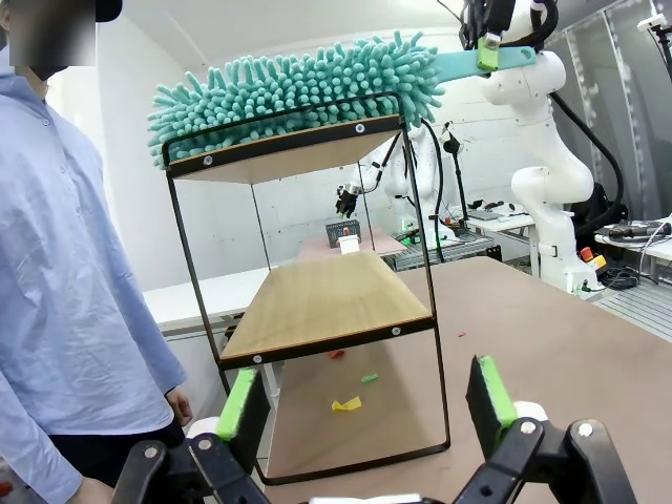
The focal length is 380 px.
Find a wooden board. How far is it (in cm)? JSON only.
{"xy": [299, 152], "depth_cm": 32.1}
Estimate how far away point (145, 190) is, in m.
2.151
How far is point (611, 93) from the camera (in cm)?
288.0
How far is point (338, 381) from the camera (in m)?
0.564
